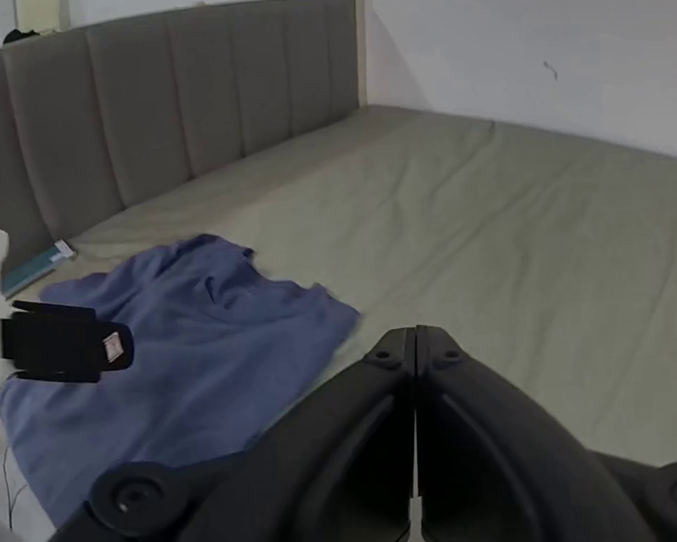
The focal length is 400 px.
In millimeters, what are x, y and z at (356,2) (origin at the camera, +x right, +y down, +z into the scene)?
(27, -777, 988)

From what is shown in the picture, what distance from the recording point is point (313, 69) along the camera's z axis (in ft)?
3.160

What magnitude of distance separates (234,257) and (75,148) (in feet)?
1.186

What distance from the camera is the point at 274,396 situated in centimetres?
38.9

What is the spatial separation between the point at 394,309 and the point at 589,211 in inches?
15.41

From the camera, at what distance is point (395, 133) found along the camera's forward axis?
946 mm

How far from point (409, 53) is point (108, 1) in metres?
2.287

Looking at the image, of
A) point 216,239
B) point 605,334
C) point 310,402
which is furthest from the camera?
point 216,239

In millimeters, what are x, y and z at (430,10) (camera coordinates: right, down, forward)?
(238, -714, 920)

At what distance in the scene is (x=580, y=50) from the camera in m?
0.741

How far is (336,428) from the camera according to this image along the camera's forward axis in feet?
0.246

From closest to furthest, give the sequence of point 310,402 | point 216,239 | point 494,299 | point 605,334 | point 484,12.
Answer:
point 310,402, point 605,334, point 494,299, point 216,239, point 484,12

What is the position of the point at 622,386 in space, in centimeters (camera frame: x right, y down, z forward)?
(27.0, 13.4, 32.6)

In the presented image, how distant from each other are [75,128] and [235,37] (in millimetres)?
396

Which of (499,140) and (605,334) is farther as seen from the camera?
(499,140)

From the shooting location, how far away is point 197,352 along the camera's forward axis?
1.445 feet

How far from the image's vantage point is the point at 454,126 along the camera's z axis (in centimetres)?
95.8

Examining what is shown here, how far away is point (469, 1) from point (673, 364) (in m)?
0.975

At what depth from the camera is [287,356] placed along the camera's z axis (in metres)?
0.429

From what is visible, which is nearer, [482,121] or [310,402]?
[310,402]

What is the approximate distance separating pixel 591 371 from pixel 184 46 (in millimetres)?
846

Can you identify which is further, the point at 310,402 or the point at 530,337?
the point at 530,337

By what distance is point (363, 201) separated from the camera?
26.53 inches
